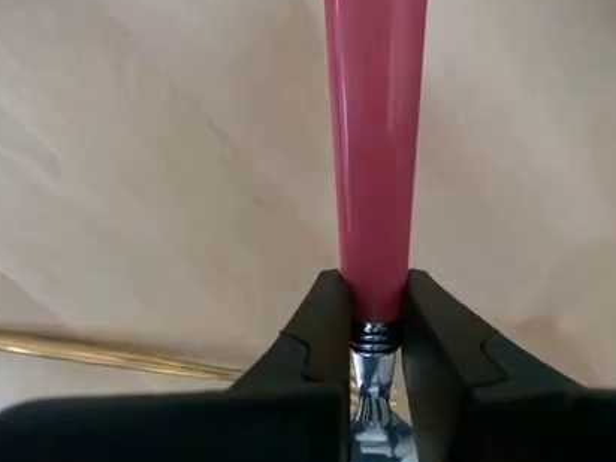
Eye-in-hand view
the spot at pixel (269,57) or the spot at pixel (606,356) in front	the spot at pixel (269,57)
